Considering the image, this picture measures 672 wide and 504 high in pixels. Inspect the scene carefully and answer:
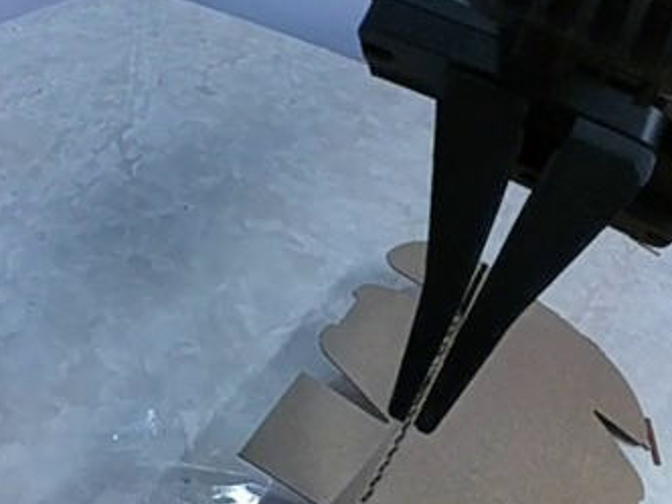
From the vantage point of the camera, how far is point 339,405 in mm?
344

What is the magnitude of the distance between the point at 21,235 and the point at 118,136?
5.29 inches

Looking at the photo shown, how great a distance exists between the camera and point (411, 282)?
451mm

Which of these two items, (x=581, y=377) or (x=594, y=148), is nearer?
(x=594, y=148)

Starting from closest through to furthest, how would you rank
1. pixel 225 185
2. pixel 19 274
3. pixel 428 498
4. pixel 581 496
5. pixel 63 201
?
1. pixel 428 498
2. pixel 581 496
3. pixel 19 274
4. pixel 63 201
5. pixel 225 185

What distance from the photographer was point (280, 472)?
0.305 metres

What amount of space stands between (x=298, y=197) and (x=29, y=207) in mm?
183

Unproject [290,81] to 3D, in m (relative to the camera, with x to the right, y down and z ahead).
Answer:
(-0.041, -0.155, 0.641)

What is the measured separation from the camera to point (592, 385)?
404mm

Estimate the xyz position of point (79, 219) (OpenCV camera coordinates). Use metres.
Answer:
(-0.158, -0.020, 0.422)

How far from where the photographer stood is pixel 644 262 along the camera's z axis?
0.540 metres

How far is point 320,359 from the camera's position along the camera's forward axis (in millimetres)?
379

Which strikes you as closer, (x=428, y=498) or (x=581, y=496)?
(x=428, y=498)

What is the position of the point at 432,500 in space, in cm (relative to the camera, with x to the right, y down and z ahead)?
(4.5, 11.2, 31.0)

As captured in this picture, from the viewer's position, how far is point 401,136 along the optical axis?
1.985 ft

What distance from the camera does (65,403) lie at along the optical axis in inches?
12.41

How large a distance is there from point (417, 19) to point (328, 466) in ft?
0.718

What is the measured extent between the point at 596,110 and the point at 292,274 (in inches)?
11.85

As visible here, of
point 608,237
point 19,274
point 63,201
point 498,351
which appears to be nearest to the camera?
point 19,274

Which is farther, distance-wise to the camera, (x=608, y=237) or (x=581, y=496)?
(x=608, y=237)

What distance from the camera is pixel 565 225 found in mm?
147

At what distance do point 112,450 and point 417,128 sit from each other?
1.369ft

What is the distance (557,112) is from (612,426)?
0.295 meters
